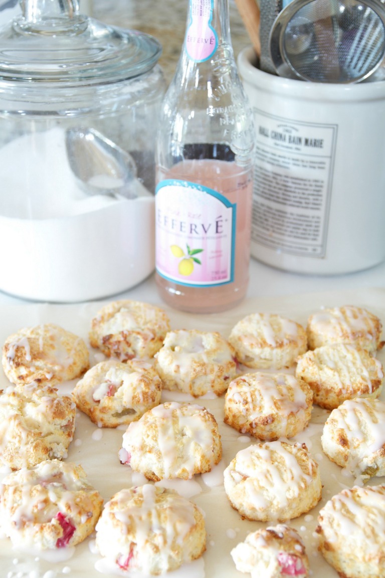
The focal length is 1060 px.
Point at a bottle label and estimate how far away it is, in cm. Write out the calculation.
Position in the image: (194, 235)
Edges: (180, 180), (207, 285)
Size in pixels = sqrt((207 - 180)^2 + (285 - 180)^2) = 108 px
Physical size: about 9.1 cm
Depth = focal length * physical size / size in pixels = 1060 * 9.1 / 108 = 89.3 cm
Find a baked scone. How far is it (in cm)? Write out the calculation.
Position in the image: (172, 442)
Edges: (120, 450), (219, 434)
Size in pixels = sqrt((219 - 120)^2 + (450 - 434)^2) = 100 px
Physical size: about 7.2 cm
Depth = focal length * physical size / size in pixels = 1060 * 7.2 / 100 = 76.3 cm
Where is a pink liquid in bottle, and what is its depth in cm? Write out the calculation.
Position in the image: (186, 242)
Edges: (196, 311), (216, 159)
Size in pixels = sqrt((216 - 196)^2 + (311 - 159)^2) = 153 px
Physical size: about 13.1 cm
Depth = focal length * physical size / size in pixels = 1060 * 13.1 / 153 = 90.8 cm
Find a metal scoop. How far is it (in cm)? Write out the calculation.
Position in the image: (100, 163)
Edges: (66, 131), (135, 197)
Size in pixels = sqrt((135 - 66)^2 + (197 - 131)^2) = 95 px
Physical size: about 8.1 cm
Depth = focal length * physical size / size in pixels = 1060 * 8.1 / 95 = 90.4 cm
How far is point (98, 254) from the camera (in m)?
0.908
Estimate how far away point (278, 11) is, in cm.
88.9
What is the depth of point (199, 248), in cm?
88.6
